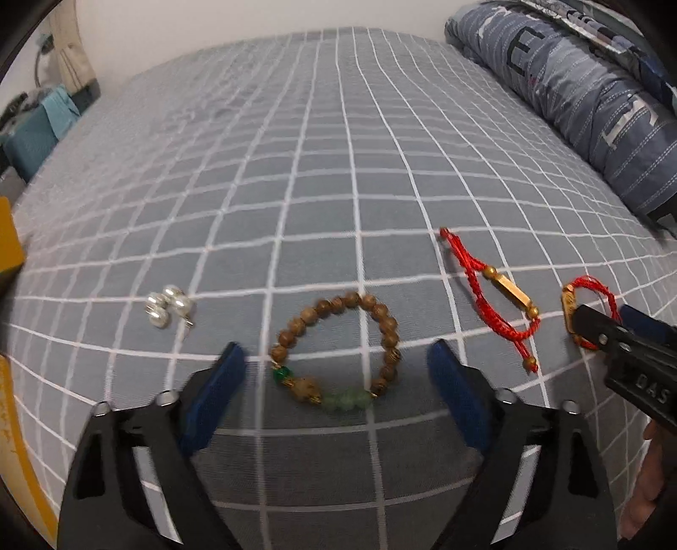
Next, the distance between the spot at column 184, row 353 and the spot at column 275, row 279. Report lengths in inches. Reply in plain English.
My estimate is 2.6 inches.
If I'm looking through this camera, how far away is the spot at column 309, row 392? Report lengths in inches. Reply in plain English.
4.0 inches from the camera.
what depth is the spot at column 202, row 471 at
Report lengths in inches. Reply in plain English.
It's about 3.2 inches away.
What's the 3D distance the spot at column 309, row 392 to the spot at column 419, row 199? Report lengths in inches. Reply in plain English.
Around 6.1 inches, point to point.
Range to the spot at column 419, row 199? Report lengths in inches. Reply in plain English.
Roughly 7.2 inches.
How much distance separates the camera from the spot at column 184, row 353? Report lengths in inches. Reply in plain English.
The spot at column 184, row 353 sits about 4.5 inches away.
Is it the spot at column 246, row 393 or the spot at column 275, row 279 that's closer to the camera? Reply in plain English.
It looks like the spot at column 246, row 393 is nearer.
